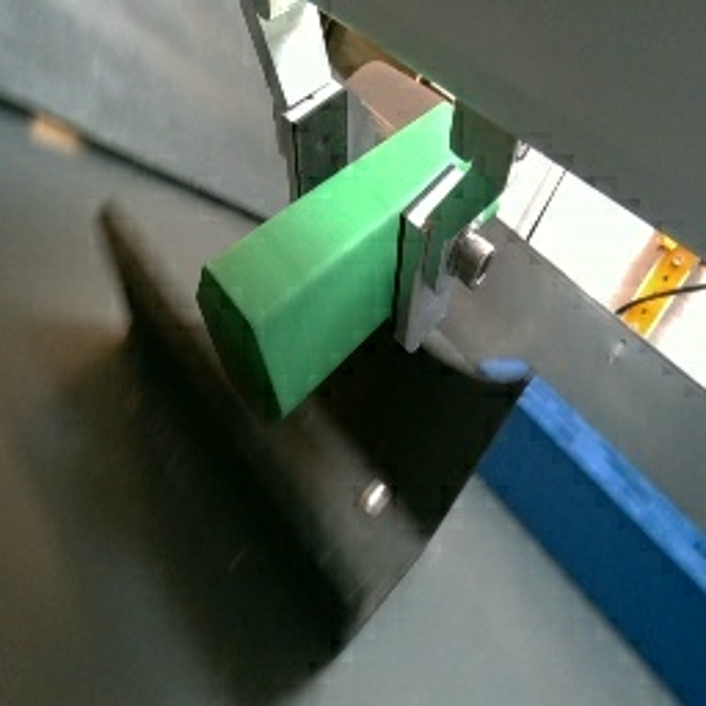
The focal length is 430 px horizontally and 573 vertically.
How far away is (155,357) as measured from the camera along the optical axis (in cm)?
14.3

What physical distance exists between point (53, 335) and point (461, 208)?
0.436 feet

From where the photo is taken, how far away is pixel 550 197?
0.667 meters

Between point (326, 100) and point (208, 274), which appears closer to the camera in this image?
point (208, 274)

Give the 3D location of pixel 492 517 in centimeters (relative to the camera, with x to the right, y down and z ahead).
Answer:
(9.2, 7.7, 26.7)

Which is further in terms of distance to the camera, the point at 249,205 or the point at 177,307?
the point at 249,205

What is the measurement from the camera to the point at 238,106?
0.398 metres

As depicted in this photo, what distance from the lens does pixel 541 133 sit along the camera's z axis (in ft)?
0.213

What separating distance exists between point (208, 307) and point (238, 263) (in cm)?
1.5

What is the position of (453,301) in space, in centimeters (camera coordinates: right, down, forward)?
(15.2, -5.4, 60.4)

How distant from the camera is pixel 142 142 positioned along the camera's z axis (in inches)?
11.92

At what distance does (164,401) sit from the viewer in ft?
0.498

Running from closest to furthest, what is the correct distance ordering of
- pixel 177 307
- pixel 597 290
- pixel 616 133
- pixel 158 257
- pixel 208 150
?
pixel 616 133
pixel 177 307
pixel 158 257
pixel 208 150
pixel 597 290

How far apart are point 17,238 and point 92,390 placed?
7.0 cm

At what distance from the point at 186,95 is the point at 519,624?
0.356 metres

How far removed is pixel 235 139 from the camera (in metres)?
0.390

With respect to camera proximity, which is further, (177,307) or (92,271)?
(92,271)

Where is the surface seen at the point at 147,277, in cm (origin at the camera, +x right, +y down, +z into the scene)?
(-5.7, -1.7, 12.5)

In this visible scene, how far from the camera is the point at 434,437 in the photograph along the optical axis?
0.182m

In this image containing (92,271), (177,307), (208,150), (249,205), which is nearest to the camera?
(177,307)

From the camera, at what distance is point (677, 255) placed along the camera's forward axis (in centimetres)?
53.9

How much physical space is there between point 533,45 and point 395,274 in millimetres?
68

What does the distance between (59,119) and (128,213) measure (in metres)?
0.067
